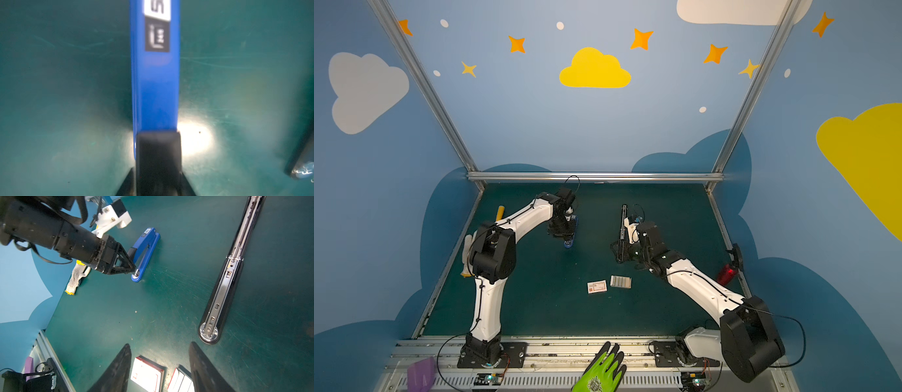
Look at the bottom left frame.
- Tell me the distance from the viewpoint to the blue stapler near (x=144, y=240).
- 291mm
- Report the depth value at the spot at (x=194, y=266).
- 249mm
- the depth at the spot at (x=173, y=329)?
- 232mm
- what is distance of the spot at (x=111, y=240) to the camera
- 207mm
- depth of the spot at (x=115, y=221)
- 212mm
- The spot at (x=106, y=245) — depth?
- 202mm
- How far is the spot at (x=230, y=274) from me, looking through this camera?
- 186mm
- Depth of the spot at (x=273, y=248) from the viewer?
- 188mm
